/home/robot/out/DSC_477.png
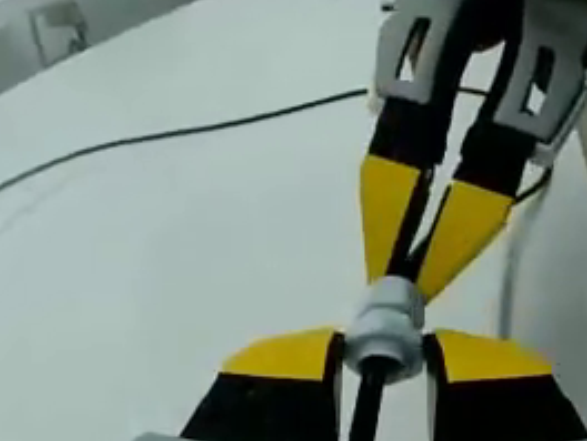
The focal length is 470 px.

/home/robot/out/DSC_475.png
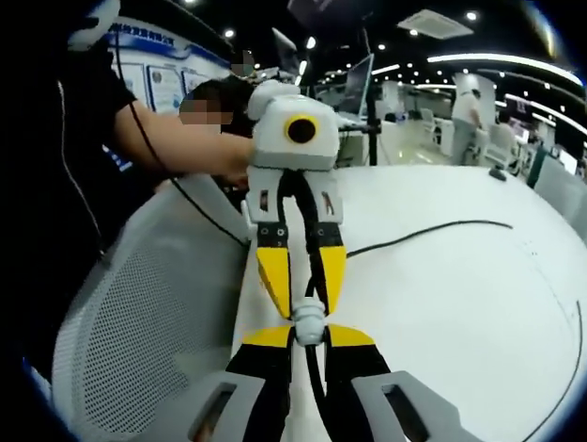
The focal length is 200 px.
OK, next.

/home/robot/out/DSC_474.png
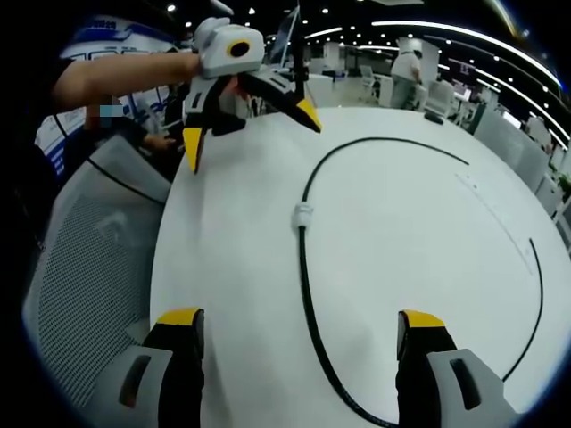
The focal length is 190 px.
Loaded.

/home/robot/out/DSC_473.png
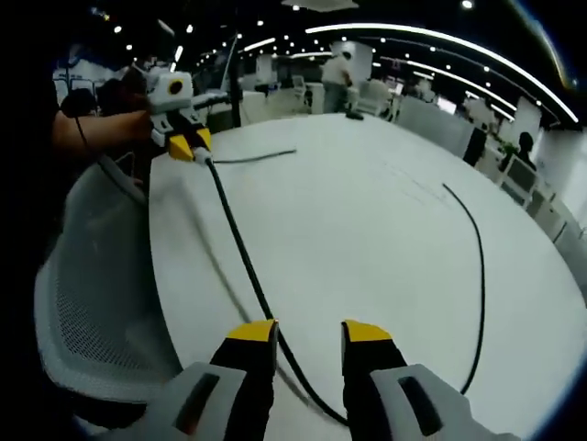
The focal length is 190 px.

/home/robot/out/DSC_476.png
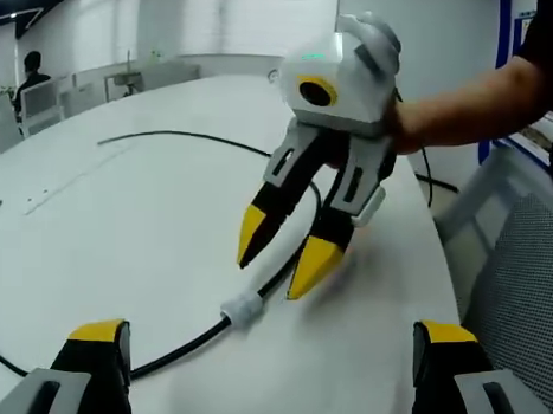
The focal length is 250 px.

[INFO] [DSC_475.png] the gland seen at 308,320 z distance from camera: 10.7 cm
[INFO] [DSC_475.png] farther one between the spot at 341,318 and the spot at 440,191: the spot at 440,191
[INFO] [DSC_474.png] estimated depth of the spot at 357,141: 37.1 cm
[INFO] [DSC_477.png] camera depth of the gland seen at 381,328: 12.6 cm
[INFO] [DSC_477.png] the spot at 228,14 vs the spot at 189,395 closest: the spot at 189,395
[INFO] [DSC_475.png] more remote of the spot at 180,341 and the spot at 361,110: the spot at 361,110
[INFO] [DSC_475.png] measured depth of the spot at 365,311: 21.5 cm
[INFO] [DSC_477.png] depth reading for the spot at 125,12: 287.4 cm
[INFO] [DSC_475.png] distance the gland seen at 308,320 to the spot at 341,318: 12.9 cm
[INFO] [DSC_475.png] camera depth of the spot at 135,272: 16.5 cm
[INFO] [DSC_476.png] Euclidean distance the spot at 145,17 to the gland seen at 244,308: 359.5 cm
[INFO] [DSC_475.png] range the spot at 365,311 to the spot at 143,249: 28.1 cm
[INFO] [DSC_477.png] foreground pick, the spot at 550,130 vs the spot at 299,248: the spot at 550,130
